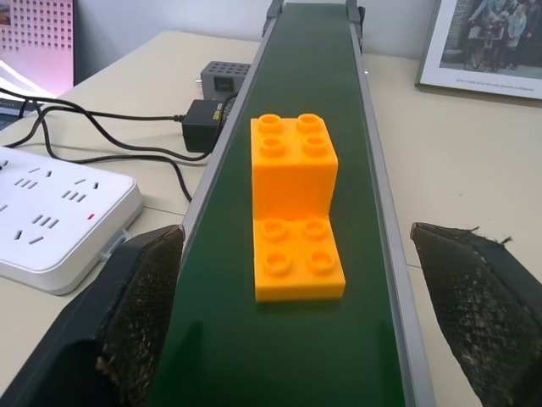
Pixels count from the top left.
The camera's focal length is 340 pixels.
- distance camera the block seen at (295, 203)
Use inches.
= 5.0
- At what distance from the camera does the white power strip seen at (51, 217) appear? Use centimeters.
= 21.8
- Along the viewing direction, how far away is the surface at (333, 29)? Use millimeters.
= 397
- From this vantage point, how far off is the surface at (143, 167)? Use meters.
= 0.311
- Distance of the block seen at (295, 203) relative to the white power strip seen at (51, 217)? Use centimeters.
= 17.8
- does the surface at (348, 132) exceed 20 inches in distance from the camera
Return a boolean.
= False
